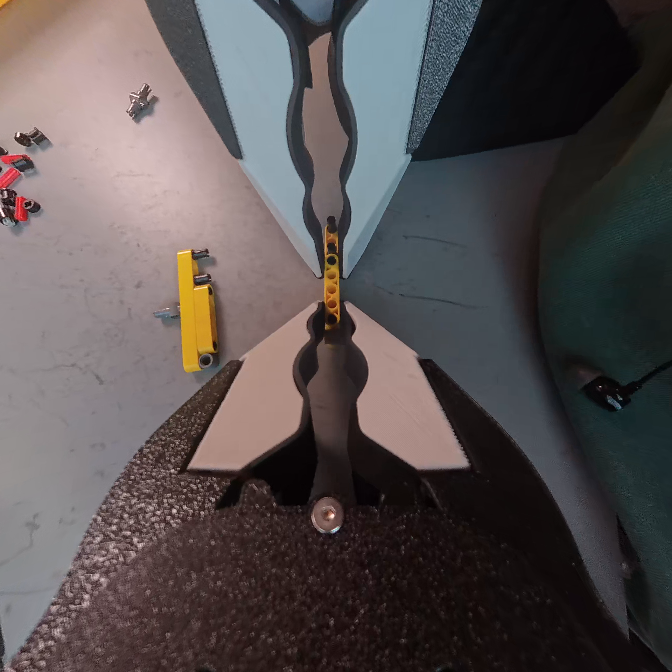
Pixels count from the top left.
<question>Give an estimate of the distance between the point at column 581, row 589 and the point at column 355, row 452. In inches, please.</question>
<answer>~1.8in</answer>
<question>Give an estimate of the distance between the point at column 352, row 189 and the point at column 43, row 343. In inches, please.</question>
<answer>~7.4in</answer>
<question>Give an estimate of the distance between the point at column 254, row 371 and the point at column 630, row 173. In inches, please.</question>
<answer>~6.1in</answer>
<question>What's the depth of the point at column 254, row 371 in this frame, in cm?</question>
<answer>~9.2cm</answer>
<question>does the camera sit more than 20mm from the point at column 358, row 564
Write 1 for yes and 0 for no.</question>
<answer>1</answer>
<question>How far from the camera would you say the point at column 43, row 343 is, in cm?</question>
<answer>~15.9cm</answer>
